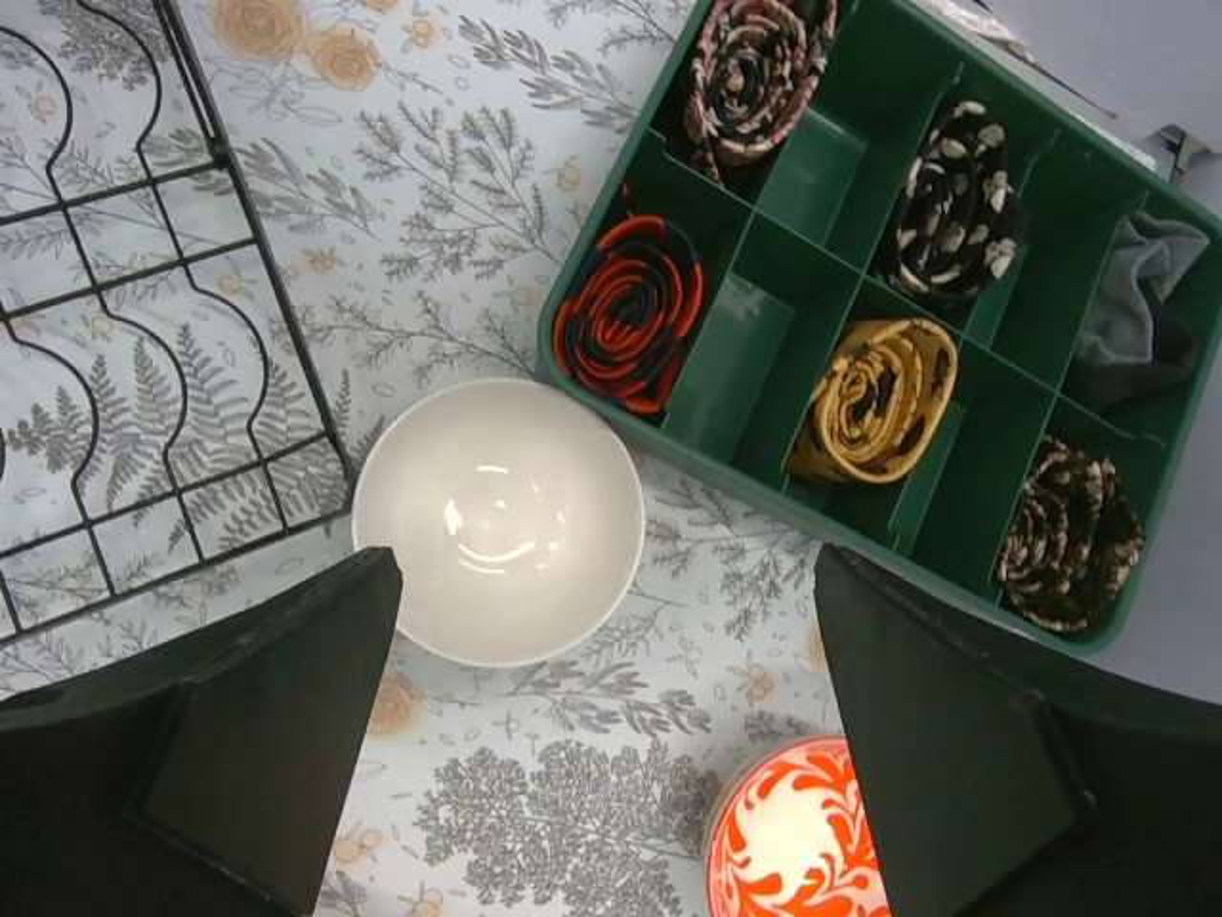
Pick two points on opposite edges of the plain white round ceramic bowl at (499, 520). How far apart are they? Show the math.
Physical size ≈ 11.8 cm
Edge pixels: (434, 394), (571, 646)
Size in pixels = sqrt((571 - 434)^2 + (646 - 394)^2) = 287 px
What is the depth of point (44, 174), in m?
0.326
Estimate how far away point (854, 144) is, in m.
0.418
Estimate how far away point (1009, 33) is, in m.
0.456
